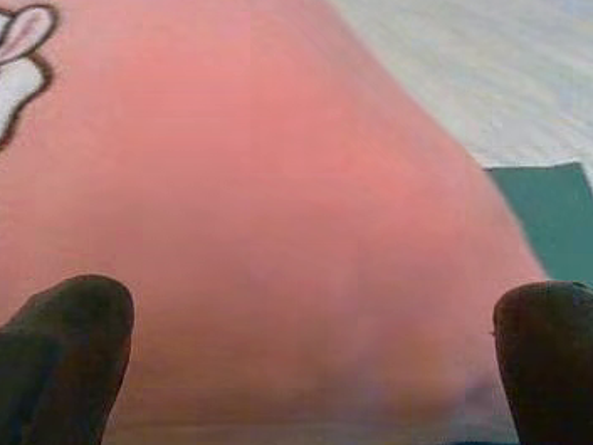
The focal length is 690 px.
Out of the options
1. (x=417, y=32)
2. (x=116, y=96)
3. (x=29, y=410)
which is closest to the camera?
(x=29, y=410)

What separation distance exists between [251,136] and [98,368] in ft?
0.352

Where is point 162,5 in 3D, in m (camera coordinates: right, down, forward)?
(-0.042, -0.067, 0.213)

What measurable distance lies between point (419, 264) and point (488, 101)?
41.2 centimetres

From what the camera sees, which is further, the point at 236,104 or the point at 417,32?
the point at 417,32

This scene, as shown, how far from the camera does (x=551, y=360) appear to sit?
0.281 feet

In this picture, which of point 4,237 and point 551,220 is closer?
point 4,237

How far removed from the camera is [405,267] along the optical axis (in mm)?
183

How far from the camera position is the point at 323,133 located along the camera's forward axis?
197mm

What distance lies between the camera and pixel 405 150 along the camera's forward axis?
0.696ft

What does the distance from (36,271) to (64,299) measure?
0.069m

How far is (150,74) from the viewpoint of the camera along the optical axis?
0.628ft

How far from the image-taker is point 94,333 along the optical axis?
0.284 ft

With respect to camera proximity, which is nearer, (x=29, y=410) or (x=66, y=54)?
(x=29, y=410)

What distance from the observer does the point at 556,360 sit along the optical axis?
0.084 metres

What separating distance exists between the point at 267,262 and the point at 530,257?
0.305 feet

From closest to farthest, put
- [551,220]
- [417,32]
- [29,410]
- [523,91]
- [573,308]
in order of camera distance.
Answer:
[29,410]
[573,308]
[551,220]
[523,91]
[417,32]

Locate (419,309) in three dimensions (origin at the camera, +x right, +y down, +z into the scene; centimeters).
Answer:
(3.2, 2.3, 18.3)

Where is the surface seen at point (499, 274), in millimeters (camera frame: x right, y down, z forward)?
(59, 15, 201)

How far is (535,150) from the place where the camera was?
19.36 inches

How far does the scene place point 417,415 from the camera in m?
0.192

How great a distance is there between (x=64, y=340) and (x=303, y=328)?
0.099 meters
